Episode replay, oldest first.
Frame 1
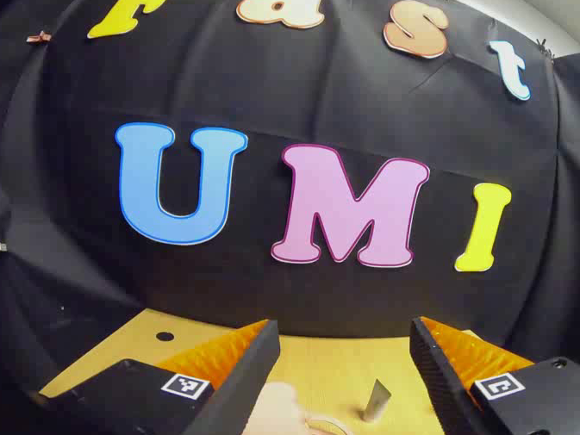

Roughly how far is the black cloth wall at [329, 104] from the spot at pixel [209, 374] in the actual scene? ~59.8 centimeters
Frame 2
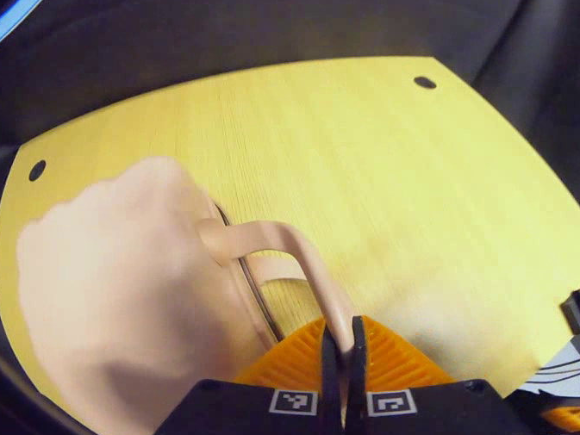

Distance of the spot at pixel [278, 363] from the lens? ~9.1 centimeters
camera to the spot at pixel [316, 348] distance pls ~10.2 centimeters
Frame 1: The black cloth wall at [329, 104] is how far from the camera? ~55.7 centimeters
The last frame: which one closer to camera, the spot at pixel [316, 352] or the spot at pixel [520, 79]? the spot at pixel [316, 352]
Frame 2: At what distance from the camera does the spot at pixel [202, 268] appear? ~19.4 centimeters
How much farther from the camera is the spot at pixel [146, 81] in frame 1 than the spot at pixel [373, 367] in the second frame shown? 46.1 centimeters
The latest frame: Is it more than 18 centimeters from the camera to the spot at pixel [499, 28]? yes
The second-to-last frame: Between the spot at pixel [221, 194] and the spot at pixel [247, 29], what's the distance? ~45.8 centimeters
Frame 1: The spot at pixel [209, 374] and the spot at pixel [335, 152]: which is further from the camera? the spot at pixel [335, 152]
